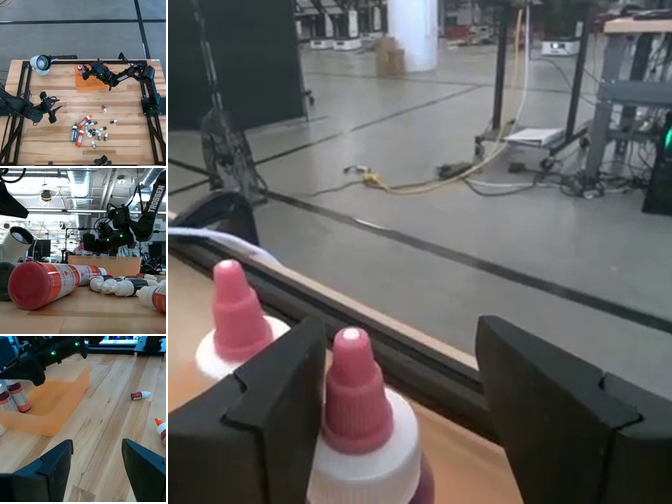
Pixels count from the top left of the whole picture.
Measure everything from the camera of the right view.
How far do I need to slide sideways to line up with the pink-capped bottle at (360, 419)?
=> left: 10 millimeters
